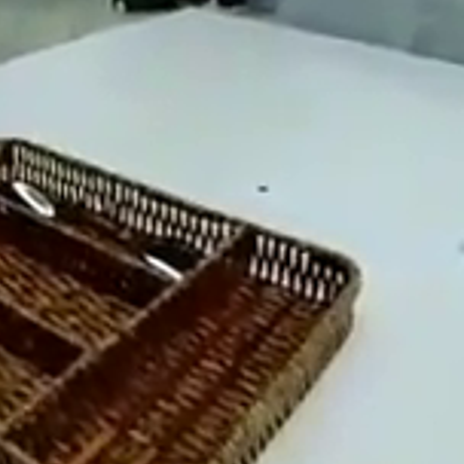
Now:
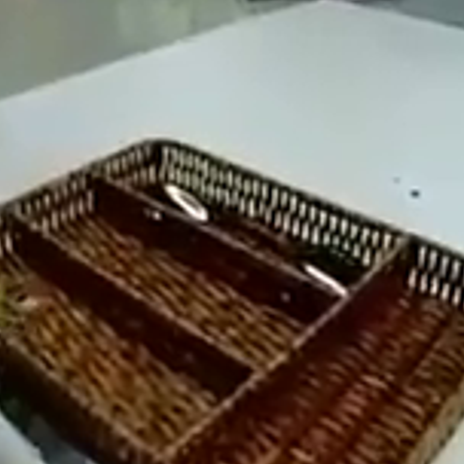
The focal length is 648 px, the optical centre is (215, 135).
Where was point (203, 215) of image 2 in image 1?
[49, 210]
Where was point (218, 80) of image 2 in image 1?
[77, 86]
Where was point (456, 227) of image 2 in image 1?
[305, 222]
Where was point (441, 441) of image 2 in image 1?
[277, 419]
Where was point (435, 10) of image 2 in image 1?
[305, 19]
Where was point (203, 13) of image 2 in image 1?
[79, 26]
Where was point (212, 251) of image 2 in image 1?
[57, 244]
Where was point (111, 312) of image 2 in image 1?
out of view
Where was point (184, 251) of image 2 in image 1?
[31, 245]
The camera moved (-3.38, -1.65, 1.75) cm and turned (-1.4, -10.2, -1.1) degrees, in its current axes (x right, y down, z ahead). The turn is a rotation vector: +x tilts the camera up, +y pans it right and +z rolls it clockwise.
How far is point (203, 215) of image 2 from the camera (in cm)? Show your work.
Same point in image 1: (49, 210)
Lens distortion: too large to triangulate
Estimated depth ~ 53.4 cm
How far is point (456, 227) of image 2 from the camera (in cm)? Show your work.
Same point in image 1: (305, 222)
Lens distortion: too large to triangulate
Estimated depth ~ 55.6 cm
